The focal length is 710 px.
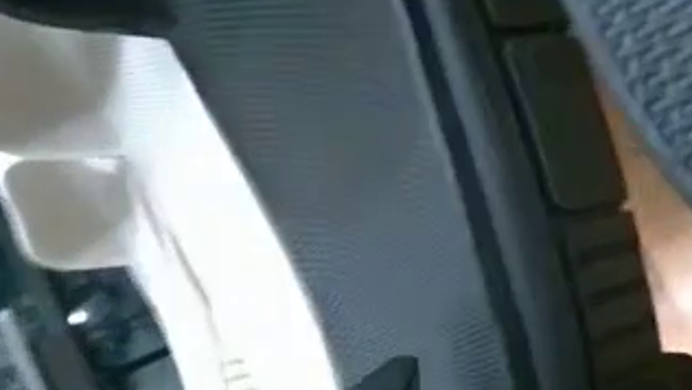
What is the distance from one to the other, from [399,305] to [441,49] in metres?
0.05

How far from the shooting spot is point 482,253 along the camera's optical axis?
95 millimetres

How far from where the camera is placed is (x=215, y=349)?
251 millimetres

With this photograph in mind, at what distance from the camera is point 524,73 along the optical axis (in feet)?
0.29

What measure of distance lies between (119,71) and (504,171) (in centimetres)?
17.6

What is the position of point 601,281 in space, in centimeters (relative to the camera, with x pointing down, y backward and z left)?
(1.1, -9.1, -3.4)

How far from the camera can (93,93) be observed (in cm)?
24.7

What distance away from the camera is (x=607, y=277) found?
0.09 m

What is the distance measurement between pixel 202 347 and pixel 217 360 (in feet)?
0.04

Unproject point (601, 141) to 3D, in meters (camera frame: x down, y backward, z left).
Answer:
(-0.007, -0.091, -0.034)

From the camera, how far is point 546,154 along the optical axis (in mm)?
90

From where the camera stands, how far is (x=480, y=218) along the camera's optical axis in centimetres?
9.4

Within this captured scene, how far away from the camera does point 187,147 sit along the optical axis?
8.58 inches

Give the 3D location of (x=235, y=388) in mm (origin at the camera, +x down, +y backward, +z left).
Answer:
(65, -244, 36)

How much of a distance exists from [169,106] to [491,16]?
14.5 cm

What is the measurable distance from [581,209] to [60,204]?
24.2 cm

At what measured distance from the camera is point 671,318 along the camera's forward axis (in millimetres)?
156

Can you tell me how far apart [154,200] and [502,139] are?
185 mm
